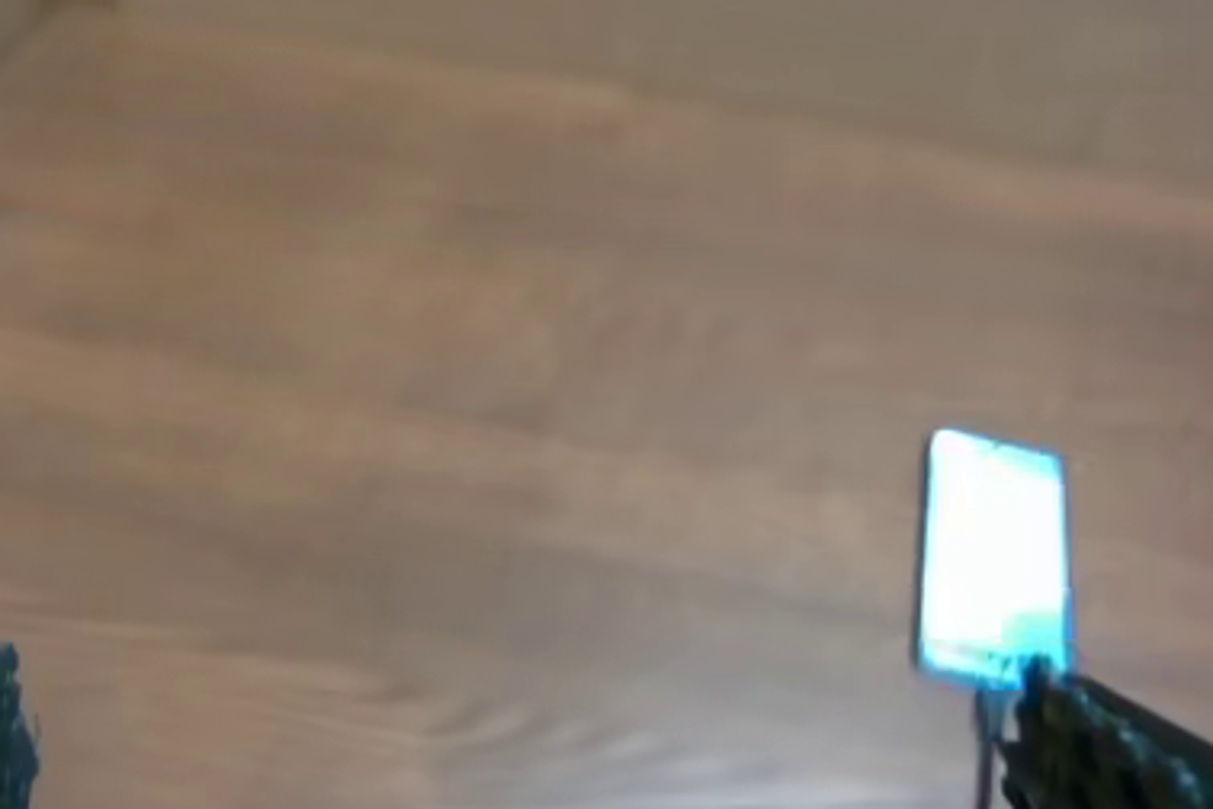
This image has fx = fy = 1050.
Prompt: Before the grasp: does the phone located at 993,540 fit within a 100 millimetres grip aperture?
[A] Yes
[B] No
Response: A

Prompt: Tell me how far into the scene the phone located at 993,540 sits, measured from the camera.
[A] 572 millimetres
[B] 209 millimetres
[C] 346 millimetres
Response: A

